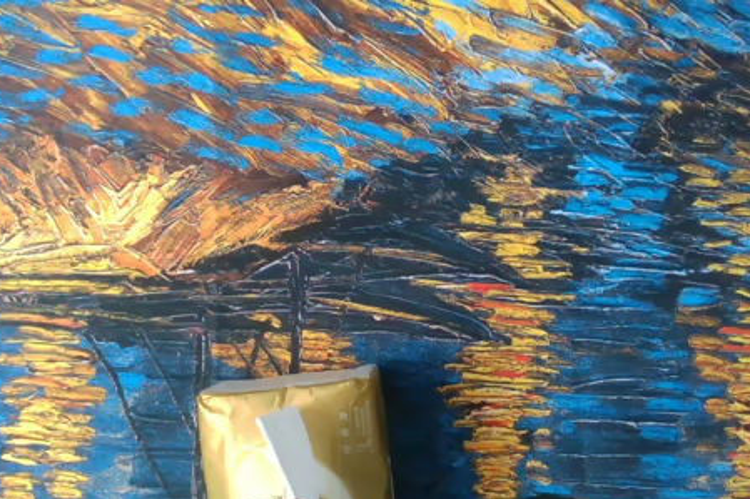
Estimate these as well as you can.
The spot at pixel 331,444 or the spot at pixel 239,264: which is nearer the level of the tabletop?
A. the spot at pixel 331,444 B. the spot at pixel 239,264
B. the spot at pixel 239,264
